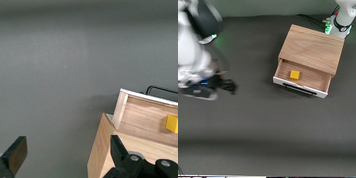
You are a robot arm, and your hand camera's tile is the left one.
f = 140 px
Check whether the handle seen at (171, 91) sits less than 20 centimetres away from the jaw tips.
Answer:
No.
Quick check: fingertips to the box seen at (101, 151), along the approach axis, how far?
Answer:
0.305 metres.
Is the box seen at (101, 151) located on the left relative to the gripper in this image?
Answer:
No.
